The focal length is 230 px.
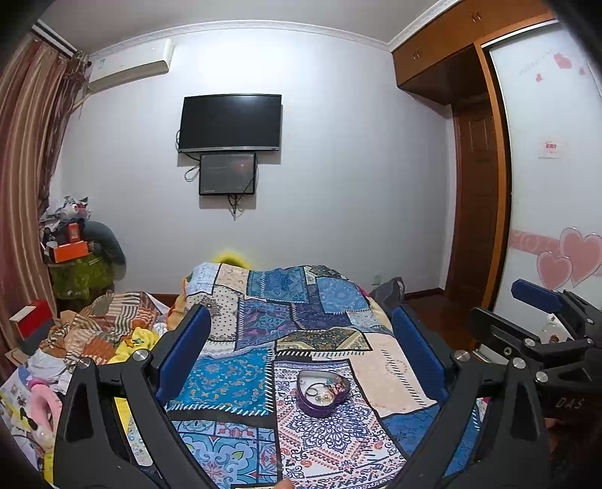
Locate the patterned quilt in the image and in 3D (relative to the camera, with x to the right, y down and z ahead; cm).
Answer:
(233, 376), at (-13.9, 27.6, 40.4)

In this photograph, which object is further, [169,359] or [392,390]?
[392,390]

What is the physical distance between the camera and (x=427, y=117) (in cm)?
177.6

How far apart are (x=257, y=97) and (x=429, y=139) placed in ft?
5.240

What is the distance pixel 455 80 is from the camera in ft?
4.061

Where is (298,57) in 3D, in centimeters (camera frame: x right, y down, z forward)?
(-2.1, -152.2, 146.0)

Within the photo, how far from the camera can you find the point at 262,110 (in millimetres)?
1437

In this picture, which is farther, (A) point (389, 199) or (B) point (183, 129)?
(A) point (389, 199)

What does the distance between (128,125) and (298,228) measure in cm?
165.8

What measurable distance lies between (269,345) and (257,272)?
506mm

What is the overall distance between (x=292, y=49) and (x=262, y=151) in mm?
981

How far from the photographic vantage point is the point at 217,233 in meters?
1.609

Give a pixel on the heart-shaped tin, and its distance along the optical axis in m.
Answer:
(323,393), 0.346 m

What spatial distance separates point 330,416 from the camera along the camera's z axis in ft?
1.022

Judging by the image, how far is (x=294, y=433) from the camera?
0.901 ft

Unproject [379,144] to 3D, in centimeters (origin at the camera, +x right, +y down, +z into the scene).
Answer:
(65.3, -81.4, 173.1)

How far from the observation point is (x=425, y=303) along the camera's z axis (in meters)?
2.002

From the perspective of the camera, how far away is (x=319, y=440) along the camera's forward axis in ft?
0.838

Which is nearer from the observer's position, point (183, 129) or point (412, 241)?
point (183, 129)
